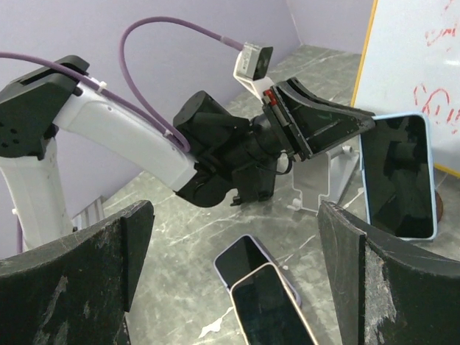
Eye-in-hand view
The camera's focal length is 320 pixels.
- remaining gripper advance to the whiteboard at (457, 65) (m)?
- 0.261 m.
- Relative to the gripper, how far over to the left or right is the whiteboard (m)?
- 0.259 m right.
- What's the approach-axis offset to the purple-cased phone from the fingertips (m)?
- 0.136 m.
